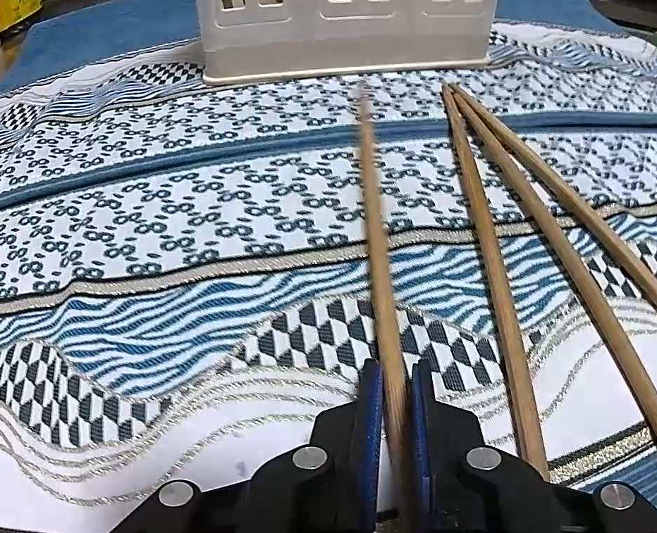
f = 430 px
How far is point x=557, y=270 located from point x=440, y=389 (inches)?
Roughly 2.8 in.
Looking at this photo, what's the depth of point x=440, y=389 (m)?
Roughly 0.126 m.
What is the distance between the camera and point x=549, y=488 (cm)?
Roughly 6.5 cm.
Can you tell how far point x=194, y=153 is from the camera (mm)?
Roughly 202 mm.
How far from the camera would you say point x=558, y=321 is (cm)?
Roughly 14.1 cm.
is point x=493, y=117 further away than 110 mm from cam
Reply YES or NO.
YES.
